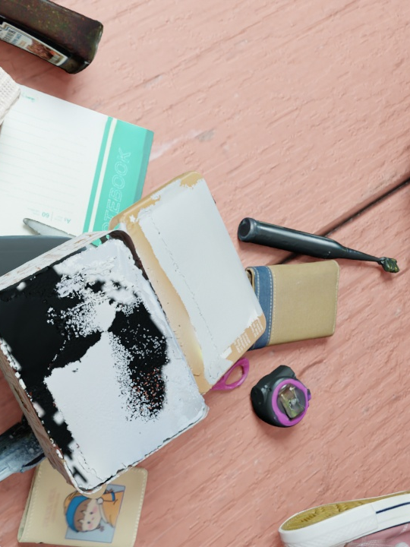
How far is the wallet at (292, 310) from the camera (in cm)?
73.8
